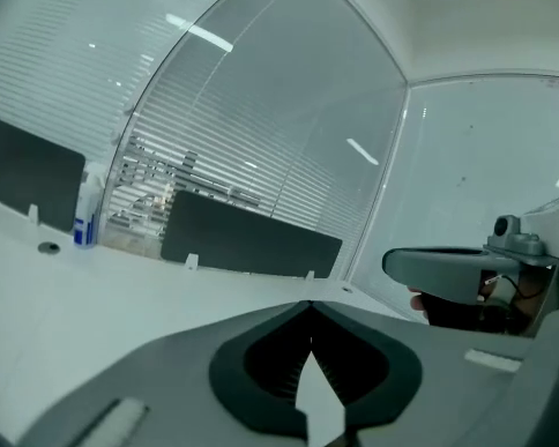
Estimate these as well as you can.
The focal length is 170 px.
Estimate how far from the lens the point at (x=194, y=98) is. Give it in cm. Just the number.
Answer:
47.2
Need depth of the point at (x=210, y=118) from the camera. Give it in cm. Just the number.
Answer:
51.4
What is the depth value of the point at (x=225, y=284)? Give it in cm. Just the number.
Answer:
56.6
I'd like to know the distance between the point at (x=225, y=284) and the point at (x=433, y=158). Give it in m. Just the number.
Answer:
1.188
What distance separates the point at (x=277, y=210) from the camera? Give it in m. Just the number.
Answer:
0.707
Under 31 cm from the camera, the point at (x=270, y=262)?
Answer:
No
